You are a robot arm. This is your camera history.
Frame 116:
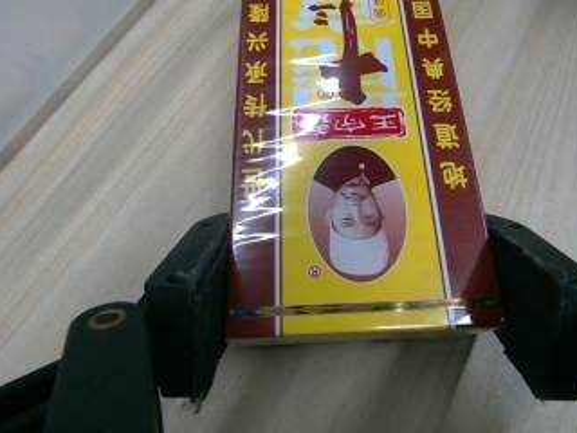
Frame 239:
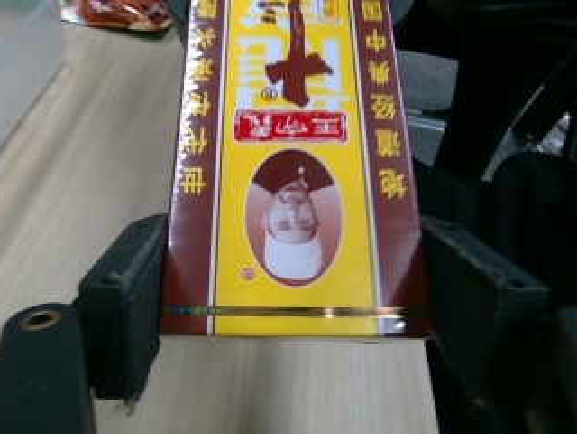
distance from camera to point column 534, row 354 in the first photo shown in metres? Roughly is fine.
0.07 meters

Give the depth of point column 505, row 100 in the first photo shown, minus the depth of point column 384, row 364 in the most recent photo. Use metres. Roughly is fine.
-0.05 meters

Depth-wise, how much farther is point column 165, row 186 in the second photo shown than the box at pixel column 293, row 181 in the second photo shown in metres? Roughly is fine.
0.13 meters

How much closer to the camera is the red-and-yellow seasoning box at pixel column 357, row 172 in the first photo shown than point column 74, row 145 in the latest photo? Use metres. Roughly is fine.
0.14 meters

